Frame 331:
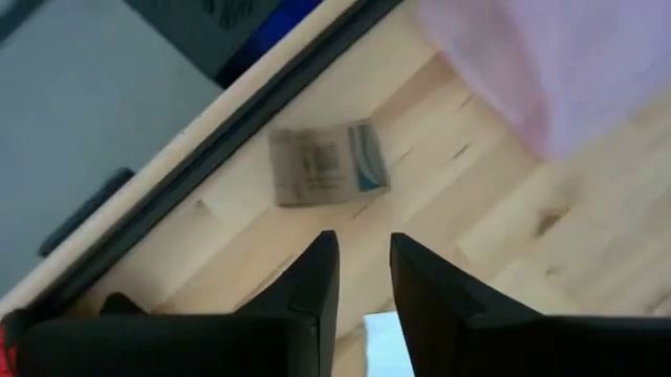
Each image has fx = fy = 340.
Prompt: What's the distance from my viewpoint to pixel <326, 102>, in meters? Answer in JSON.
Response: {"answer_m": 0.285}

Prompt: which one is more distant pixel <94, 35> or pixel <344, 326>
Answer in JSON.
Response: {"answer": "pixel <94, 35>"}

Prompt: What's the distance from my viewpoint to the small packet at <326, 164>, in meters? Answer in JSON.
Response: {"answer_m": 0.266}

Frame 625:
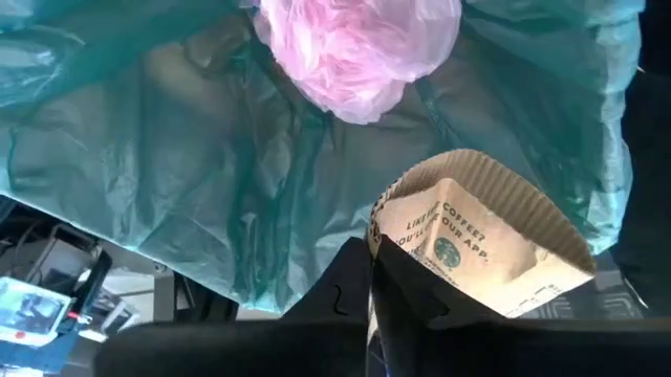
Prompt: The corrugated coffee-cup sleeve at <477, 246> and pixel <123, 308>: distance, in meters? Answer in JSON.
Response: {"answer_m": 2.872}

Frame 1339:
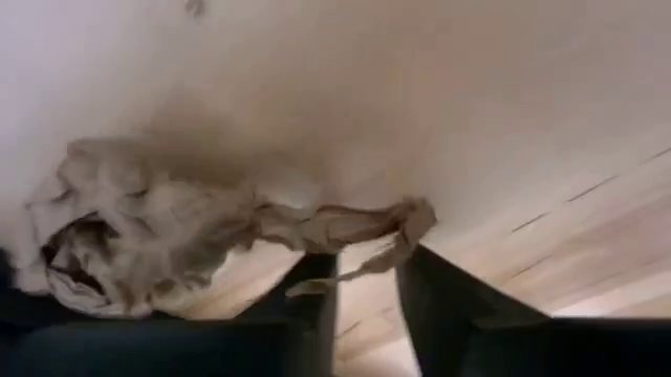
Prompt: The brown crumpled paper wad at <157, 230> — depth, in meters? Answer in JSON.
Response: {"answer_m": 0.093}

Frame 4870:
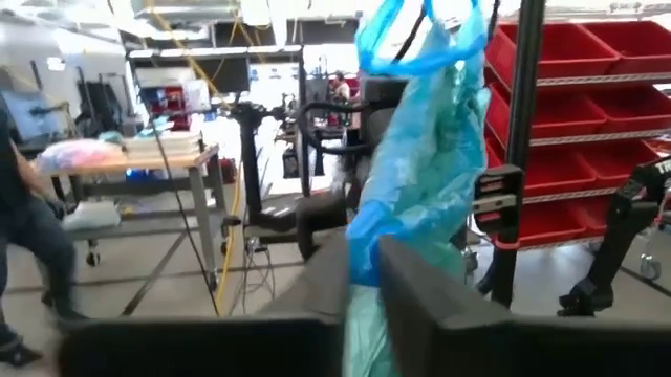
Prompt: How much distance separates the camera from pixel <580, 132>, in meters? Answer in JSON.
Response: {"answer_m": 1.999}

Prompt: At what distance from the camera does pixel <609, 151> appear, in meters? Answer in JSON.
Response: {"answer_m": 2.216}

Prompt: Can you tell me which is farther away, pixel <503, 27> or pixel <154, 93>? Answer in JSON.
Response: {"answer": "pixel <154, 93>"}

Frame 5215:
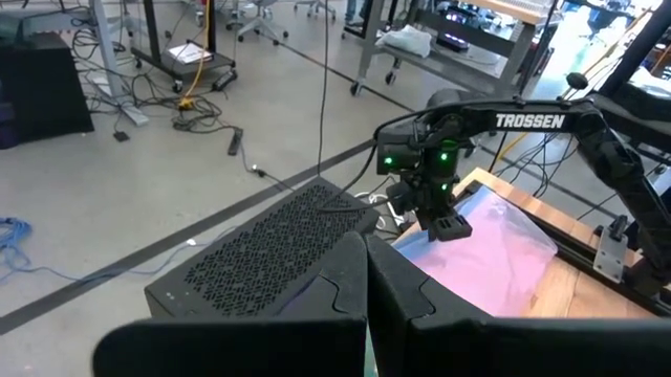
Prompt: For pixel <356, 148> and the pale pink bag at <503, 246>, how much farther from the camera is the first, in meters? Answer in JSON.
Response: {"answer_m": 1.792}

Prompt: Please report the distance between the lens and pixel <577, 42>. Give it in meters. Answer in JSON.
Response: {"answer_m": 3.702}

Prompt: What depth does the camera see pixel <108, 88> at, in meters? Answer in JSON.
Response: {"answer_m": 2.331}

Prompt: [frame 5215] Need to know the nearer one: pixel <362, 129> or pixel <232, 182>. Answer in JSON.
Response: {"answer": "pixel <232, 182>"}

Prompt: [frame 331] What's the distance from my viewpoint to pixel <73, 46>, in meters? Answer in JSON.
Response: {"answer_m": 1.016}

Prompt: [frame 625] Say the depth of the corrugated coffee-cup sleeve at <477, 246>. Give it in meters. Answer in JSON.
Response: {"answer_m": 0.140}

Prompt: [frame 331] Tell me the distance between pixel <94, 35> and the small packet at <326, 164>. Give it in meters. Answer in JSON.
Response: {"answer_m": 1.128}

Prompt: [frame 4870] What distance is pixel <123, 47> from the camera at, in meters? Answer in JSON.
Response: {"answer_m": 4.325}

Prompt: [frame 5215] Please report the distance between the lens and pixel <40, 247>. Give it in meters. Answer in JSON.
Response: {"answer_m": 1.379}

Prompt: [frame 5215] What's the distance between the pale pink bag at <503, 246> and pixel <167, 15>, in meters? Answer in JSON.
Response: {"answer_m": 3.992}

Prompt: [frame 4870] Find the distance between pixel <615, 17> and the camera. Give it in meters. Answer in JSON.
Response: {"answer_m": 1.951}

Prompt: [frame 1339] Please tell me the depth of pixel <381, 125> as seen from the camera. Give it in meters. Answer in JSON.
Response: {"answer_m": 0.083}

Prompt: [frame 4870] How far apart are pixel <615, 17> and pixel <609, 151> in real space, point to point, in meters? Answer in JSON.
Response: {"answer_m": 0.812}

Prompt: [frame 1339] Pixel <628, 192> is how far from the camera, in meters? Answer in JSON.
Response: {"answer_m": 0.100}

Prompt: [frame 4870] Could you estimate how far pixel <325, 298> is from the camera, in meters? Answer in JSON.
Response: {"answer_m": 0.064}

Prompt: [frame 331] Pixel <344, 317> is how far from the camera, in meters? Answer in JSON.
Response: {"answer_m": 0.292}

